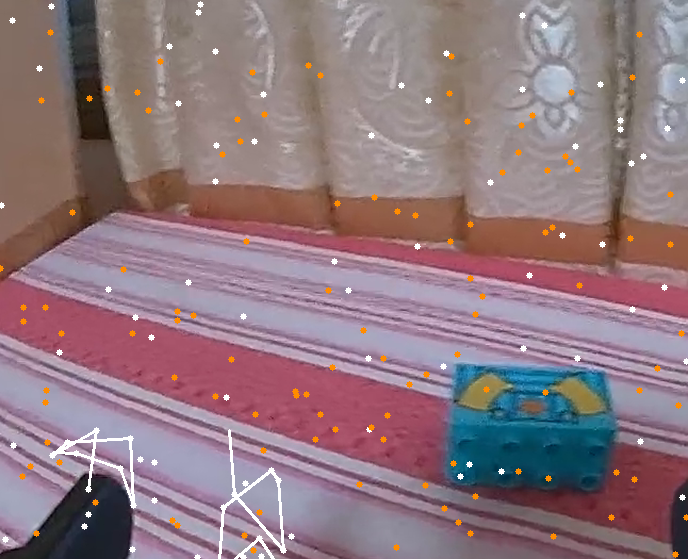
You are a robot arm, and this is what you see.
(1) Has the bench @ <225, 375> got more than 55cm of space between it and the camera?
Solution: No.
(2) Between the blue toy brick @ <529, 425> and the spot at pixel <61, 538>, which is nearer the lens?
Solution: The spot at pixel <61, 538>.
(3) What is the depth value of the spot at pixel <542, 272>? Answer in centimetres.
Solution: Around 39.5cm.
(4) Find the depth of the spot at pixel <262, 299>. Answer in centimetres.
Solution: Around 38.2cm.
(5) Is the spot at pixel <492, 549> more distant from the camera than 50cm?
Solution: No.
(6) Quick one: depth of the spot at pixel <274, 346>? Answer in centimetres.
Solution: Around 33.7cm.
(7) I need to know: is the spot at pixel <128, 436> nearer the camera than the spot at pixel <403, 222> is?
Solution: Yes.
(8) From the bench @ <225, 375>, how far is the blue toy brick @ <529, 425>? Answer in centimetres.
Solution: Around 15.5cm.
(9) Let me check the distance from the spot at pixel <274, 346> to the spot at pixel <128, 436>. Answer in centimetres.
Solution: Around 9.3cm.
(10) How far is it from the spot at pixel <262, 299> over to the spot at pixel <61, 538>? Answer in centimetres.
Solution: Around 29.9cm.
